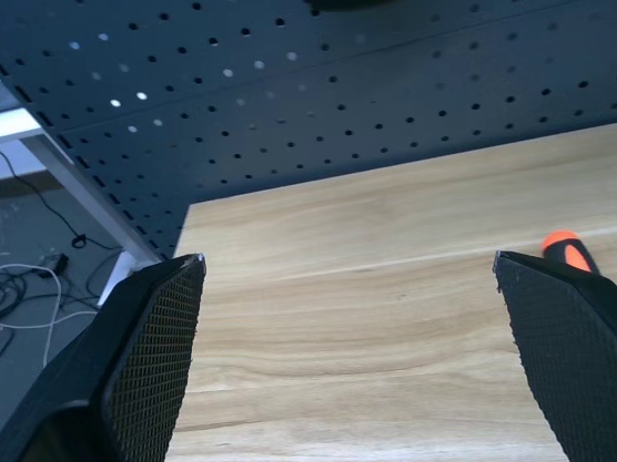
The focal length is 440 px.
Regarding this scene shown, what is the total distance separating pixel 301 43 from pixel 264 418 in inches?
10.69

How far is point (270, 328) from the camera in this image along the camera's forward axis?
337 mm

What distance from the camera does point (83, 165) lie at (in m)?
0.454

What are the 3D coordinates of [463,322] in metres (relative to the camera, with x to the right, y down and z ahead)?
(0.103, 0.061, 0.289)

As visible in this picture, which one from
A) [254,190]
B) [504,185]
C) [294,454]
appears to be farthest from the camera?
[254,190]

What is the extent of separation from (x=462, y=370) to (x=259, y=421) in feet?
0.448

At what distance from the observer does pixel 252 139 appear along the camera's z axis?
414mm

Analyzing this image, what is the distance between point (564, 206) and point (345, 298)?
177mm

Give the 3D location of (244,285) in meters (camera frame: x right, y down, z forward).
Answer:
(-0.054, 0.046, 0.373)

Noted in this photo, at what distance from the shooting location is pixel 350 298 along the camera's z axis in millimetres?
330

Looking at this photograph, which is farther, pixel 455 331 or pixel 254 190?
pixel 254 190

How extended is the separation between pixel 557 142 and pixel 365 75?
166 millimetres

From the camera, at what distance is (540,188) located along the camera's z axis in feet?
1.096

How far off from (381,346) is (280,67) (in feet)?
0.745

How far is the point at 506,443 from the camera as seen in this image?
23.9 centimetres

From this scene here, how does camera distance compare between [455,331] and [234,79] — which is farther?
[234,79]

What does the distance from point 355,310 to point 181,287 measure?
0.808 ft

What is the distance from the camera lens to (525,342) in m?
0.092

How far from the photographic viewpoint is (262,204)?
0.422 metres

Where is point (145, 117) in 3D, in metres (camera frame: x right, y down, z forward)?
(-0.148, -0.104, 0.399)

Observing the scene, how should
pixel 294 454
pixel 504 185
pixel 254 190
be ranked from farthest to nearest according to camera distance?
pixel 254 190 → pixel 504 185 → pixel 294 454

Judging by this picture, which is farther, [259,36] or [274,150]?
[274,150]

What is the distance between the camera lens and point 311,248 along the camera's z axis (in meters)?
0.372
